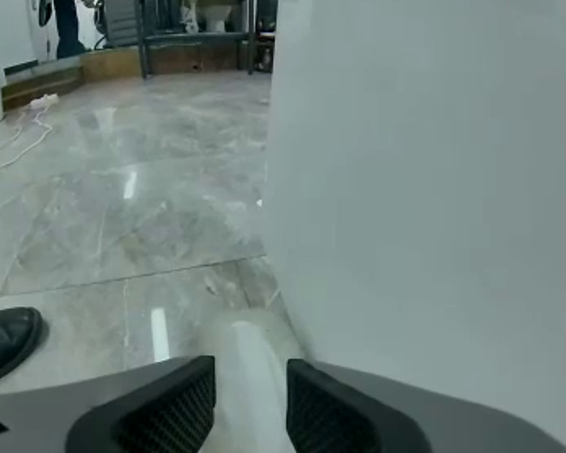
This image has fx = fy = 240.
Does the camera see pixel (85, 184) at a greater distance than pixel (165, 271)? (Y/N) Y
Find the real distance, not the image one, between pixel (225, 349) and pixel (230, 86). Report lengths in m. 1.601m
Pixel (207, 81) and pixel (225, 349): which one is nearer to the camera? pixel (225, 349)
What's the distance from my viewpoint to pixel (166, 320) in m? 0.285m
Work out how far pixel (230, 86) is from the camera's viewpoint. Report lengths in m. 1.446m
Tell me if pixel (270, 315) is nearer to the camera than 0.5m. (Y/N) Y
